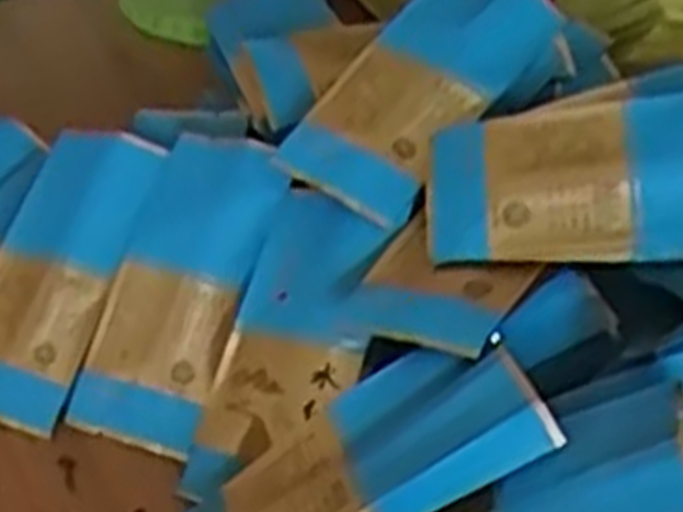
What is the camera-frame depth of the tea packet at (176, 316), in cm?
51.2
